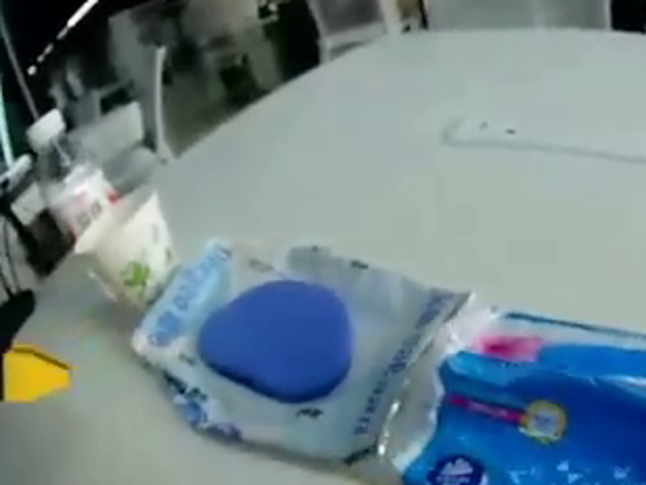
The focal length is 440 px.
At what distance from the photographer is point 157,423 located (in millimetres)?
243

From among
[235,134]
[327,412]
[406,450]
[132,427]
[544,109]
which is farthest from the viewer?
[235,134]

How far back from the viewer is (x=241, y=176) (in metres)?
0.497

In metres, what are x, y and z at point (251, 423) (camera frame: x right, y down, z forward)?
(-0.039, 0.087, 0.209)

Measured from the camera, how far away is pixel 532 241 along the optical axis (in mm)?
251

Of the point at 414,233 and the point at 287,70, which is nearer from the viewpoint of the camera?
the point at 414,233

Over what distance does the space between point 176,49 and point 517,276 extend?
4848 millimetres

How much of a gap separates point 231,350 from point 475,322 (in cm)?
14.0

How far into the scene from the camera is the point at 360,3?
232.2cm

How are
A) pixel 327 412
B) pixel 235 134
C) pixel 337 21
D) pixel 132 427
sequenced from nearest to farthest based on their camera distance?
pixel 327 412
pixel 132 427
pixel 235 134
pixel 337 21

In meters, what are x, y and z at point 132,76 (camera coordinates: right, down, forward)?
(-2.106, -1.784, 4.187)

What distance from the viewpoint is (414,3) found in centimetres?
270.2

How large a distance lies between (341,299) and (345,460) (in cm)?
10.1

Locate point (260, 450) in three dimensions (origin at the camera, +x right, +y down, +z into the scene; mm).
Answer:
(-36, 99, 201)

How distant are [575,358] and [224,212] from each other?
1.148 ft

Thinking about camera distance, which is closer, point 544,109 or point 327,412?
point 327,412

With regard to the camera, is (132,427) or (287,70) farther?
(287,70)

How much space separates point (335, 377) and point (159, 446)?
11.7 cm

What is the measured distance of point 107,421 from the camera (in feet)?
0.859

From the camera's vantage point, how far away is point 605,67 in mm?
492

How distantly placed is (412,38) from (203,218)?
0.703 meters

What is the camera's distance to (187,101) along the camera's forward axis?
4458 mm

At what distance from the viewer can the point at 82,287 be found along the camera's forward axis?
44.6 cm
